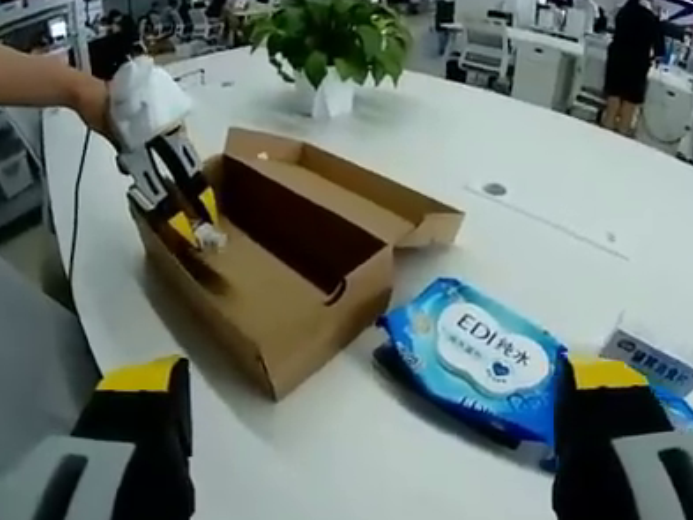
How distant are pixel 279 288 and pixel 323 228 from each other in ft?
0.282

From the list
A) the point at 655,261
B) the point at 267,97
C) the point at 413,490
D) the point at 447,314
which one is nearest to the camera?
the point at 413,490

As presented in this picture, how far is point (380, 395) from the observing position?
0.313m

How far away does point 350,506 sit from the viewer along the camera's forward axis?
0.778 feet

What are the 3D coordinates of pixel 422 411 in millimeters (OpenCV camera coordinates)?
(63, 134, 299)

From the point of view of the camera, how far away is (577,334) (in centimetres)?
34.4

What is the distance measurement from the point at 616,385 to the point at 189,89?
1.322 meters

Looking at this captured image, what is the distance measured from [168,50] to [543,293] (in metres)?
5.939

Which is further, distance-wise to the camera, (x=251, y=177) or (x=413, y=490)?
(x=251, y=177)

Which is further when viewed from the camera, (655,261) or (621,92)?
(621,92)

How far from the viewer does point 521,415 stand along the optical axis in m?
0.250

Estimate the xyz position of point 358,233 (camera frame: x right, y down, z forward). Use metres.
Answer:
(0.012, -0.025, 0.353)

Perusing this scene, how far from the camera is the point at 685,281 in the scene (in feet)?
1.233

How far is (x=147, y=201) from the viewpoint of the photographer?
33.3 cm

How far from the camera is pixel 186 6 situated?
4.591m

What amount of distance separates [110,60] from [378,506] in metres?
2.952

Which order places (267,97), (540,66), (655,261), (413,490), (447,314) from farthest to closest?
(540,66) > (267,97) > (655,261) > (447,314) > (413,490)

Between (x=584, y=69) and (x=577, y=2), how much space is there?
313.8 centimetres

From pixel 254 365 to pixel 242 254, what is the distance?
0.194 metres

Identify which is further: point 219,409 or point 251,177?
point 251,177

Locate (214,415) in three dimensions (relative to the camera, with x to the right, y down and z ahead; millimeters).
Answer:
(-116, 140, 295)

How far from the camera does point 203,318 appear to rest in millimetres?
342

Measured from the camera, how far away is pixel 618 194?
55.4cm
